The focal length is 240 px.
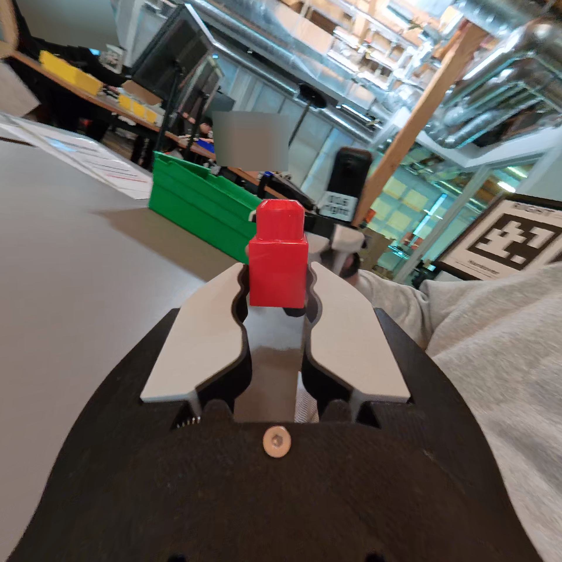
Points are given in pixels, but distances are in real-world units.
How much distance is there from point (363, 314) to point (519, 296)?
0.33m

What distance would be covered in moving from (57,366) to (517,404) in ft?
1.21

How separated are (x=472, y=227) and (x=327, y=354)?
3.052ft

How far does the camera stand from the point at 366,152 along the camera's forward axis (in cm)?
25.9

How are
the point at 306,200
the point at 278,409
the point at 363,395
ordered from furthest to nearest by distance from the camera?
the point at 306,200 → the point at 278,409 → the point at 363,395

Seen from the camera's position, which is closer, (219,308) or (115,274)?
(219,308)

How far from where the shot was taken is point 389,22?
3151 mm

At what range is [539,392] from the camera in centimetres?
20.8

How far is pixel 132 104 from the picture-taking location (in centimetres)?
221.7

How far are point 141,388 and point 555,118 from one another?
3.94 metres

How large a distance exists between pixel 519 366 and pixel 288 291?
10.30 inches

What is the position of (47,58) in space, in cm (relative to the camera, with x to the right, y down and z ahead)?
(-174.3, -165.8, 176.0)

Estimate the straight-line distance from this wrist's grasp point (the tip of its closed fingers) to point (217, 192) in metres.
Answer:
0.33

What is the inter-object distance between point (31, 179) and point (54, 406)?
1.208 feet

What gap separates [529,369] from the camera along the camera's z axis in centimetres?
22.6

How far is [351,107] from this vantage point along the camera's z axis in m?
4.73

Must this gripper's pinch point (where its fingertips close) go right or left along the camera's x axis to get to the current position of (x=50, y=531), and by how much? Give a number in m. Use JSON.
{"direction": "left", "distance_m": 0.039}

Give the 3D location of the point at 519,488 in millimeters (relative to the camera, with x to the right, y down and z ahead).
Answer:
(174, 151, 172)

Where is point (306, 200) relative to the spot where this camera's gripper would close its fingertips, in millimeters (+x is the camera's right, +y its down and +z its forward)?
(184, -578, 1571)

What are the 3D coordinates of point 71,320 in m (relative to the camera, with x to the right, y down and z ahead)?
(-0.164, 0.031, 0.184)

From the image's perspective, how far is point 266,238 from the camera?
12.5cm

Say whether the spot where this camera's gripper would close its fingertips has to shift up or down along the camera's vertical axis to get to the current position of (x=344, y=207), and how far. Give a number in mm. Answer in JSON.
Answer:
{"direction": "up", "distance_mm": 81}

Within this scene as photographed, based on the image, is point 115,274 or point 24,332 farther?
point 115,274

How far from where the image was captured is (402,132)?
245.0 centimetres

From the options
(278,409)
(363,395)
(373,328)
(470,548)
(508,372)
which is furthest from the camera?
(508,372)

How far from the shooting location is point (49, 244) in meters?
0.24

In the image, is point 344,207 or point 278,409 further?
point 344,207
